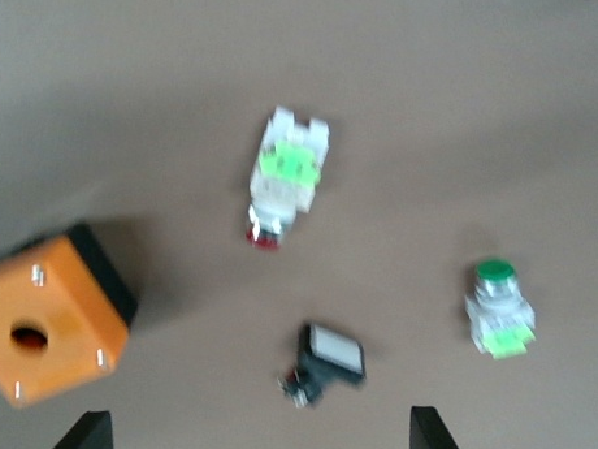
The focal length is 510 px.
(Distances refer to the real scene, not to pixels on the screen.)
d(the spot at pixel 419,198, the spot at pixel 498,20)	0.116m.
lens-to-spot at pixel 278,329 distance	0.370m.
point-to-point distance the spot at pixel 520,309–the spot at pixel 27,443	0.392m.
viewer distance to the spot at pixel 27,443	0.398m.
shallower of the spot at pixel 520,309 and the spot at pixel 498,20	The spot at pixel 498,20.
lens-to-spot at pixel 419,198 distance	0.335m.
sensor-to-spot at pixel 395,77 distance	0.303m.
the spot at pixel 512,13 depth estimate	0.293m.
